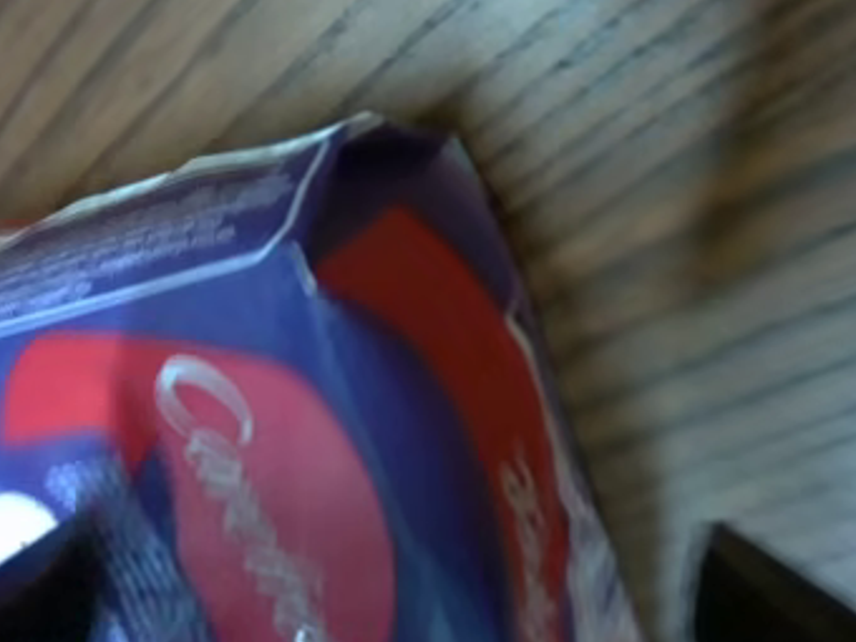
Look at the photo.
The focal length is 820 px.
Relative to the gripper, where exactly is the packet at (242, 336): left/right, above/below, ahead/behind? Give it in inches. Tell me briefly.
About 0.5 inches left, 1.3 inches up and 0.2 inches back.
